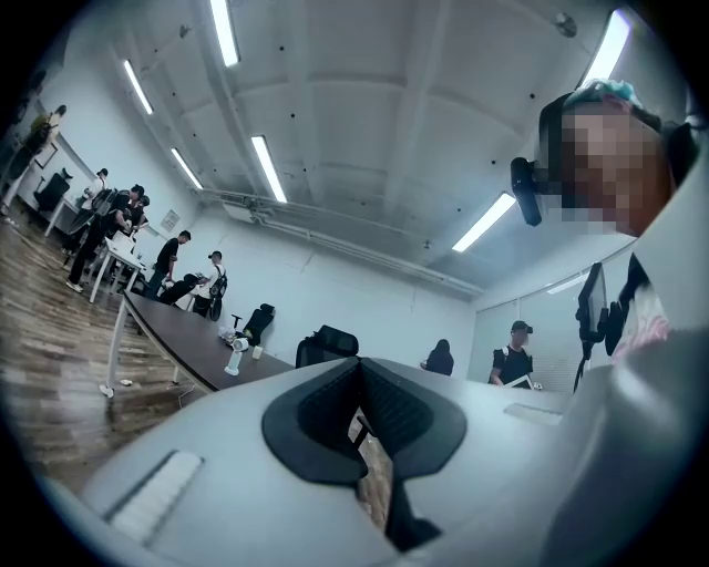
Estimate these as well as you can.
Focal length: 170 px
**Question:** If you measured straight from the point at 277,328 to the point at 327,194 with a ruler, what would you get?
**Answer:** 3.02 m.

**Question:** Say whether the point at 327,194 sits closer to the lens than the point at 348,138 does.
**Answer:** No.

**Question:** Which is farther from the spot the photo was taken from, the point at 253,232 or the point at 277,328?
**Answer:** The point at 253,232.

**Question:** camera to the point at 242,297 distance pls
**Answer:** 3.24 m.

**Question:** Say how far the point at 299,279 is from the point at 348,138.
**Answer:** 2.83 m.

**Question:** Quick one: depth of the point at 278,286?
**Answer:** 3.40 m.

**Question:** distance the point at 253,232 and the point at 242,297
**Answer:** 1.78 m.

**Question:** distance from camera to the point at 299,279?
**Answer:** 3.50 m.

